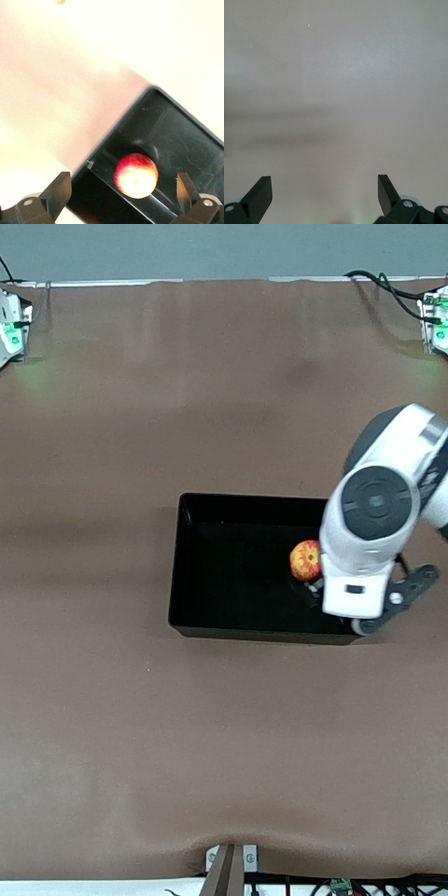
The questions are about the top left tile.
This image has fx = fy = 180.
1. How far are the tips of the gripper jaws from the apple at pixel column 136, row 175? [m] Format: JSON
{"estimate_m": 0.135}
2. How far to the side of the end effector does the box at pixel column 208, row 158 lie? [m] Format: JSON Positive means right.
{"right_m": 0.146}
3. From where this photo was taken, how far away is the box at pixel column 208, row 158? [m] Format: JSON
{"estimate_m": 0.334}
